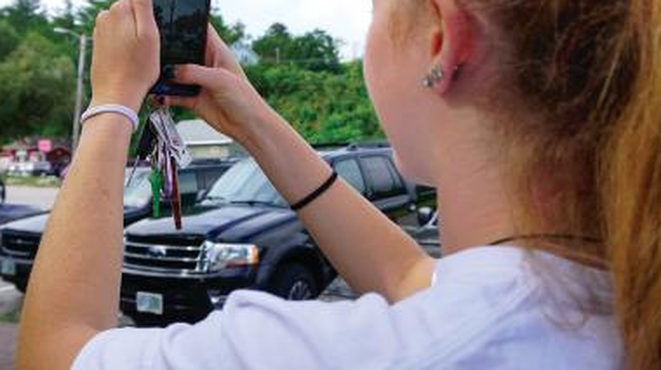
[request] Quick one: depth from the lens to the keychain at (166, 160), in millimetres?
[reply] About 1045 mm.
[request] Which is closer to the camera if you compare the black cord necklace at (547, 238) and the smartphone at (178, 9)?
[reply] The black cord necklace.
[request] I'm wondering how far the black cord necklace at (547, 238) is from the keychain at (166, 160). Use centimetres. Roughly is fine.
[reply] About 41 cm.
